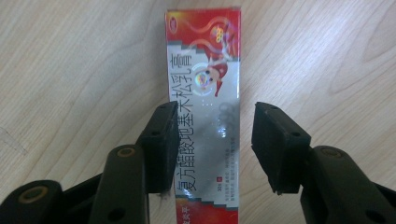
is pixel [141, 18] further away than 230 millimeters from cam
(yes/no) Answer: no
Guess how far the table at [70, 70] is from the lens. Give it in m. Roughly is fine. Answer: Estimated at 0.13 meters.
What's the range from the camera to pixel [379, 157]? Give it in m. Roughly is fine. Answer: That's 0.14 meters.
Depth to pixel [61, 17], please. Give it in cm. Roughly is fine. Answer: 13 centimeters.
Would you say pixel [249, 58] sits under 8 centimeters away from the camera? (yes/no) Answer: no
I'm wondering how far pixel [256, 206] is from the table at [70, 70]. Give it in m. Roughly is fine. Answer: Around 0.16 meters, point to point.
